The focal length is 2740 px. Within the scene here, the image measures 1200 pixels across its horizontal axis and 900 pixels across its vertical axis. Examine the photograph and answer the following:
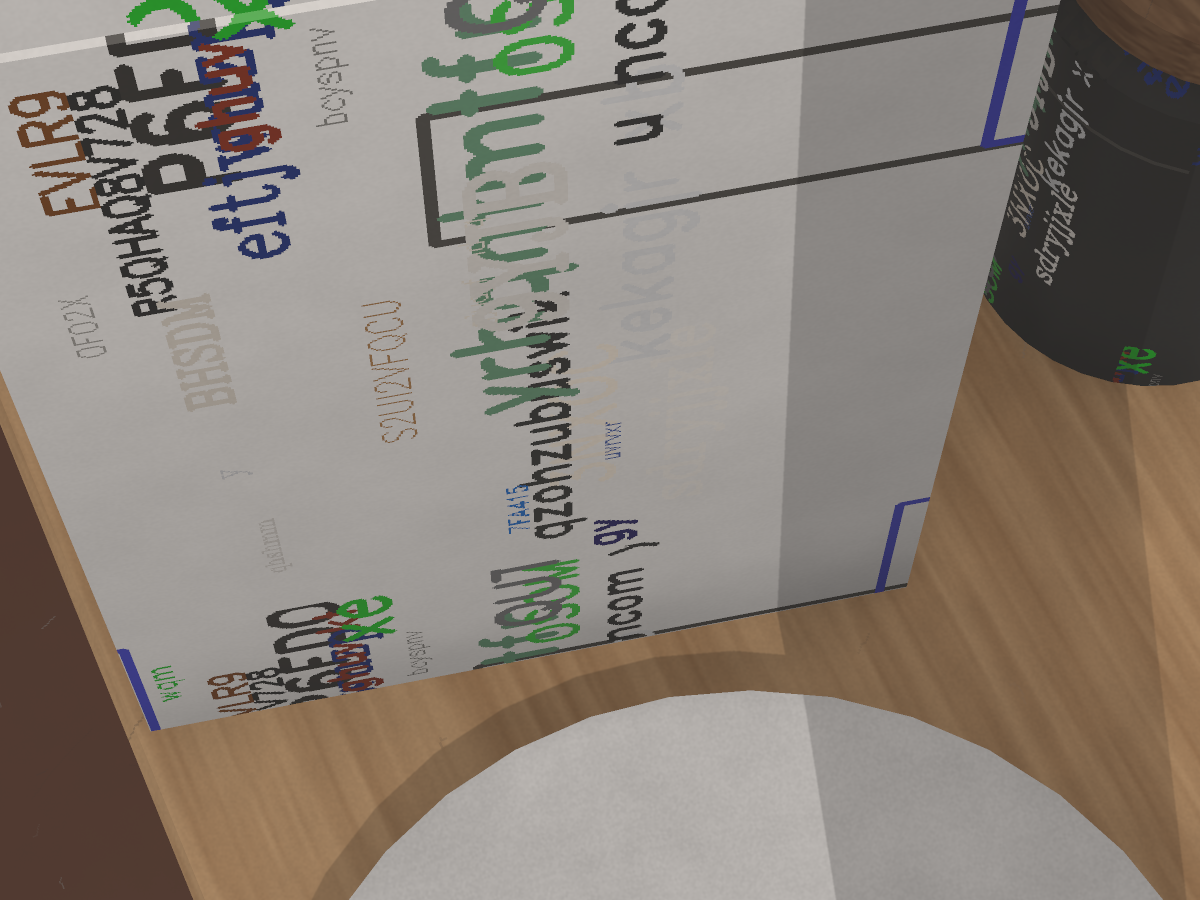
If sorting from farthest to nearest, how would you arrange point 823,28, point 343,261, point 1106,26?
1. point 1106,26
2. point 343,261
3. point 823,28

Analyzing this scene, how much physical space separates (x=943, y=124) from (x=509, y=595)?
0.504 ft

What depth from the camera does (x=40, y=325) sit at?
1.266 feet

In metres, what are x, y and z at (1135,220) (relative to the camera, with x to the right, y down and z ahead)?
(0.099, -0.042, 0.504)

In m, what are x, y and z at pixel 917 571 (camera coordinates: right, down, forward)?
(0.063, 0.024, 0.546)

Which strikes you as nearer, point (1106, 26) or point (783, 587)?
point (1106, 26)

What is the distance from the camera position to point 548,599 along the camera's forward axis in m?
0.512

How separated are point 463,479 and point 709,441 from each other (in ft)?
0.139

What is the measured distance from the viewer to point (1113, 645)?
539mm

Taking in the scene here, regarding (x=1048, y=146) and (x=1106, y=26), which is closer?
(x=1106, y=26)

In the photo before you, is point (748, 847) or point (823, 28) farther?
point (748, 847)

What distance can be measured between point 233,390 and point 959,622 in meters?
0.184

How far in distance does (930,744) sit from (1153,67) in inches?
5.15

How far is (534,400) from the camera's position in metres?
0.438

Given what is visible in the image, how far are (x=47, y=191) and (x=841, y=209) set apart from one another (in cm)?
11.7

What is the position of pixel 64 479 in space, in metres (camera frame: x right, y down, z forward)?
(-0.084, 0.005, 0.429)

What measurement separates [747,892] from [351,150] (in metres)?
0.201

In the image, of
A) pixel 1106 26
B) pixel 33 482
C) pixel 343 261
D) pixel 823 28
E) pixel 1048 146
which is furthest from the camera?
pixel 33 482

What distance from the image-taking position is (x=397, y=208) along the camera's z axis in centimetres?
37.8

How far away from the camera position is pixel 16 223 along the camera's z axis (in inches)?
14.23

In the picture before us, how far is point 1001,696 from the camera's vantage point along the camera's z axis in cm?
53.4

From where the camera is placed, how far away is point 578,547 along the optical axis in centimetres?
49.3

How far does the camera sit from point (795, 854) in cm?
51.1
